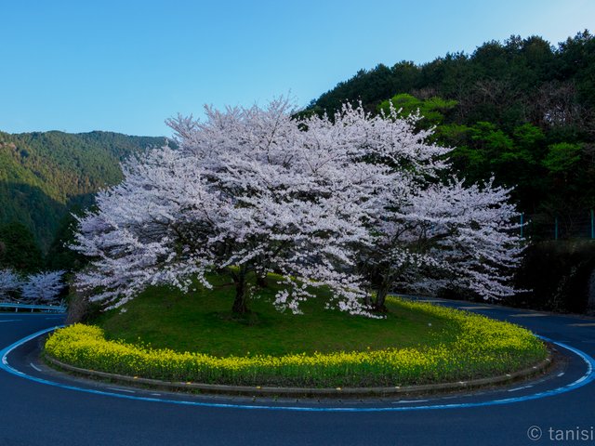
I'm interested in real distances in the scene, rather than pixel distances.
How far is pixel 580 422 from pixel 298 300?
1276 centimetres

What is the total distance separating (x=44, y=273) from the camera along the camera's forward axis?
2347 inches

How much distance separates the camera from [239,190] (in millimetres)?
17625

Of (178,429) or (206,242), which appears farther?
(206,242)

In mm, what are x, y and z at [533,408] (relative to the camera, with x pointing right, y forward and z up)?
(4431, 9203, -3488)

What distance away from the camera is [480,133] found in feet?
138

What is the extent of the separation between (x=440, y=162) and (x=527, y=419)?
48.9ft

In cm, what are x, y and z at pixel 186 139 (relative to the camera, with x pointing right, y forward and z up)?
(-478, 2108, 358)

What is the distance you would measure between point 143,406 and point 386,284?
12.1m

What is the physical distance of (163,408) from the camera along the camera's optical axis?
9195 millimetres

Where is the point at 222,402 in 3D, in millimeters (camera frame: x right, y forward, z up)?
(-1502, 9820, -3609)

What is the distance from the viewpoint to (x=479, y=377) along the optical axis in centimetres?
1134

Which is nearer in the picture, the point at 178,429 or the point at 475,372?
the point at 178,429

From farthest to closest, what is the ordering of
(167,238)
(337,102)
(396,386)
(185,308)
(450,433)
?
(337,102) → (185,308) → (167,238) → (396,386) → (450,433)

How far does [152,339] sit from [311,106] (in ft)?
197

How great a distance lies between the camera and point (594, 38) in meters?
53.1

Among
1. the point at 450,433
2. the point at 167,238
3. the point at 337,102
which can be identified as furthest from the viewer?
the point at 337,102

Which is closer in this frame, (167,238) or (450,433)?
(450,433)

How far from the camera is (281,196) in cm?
1594

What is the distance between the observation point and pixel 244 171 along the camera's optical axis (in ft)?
52.4

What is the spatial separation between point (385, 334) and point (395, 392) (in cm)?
565

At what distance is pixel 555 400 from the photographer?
978 centimetres

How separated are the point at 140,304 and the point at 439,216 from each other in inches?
489
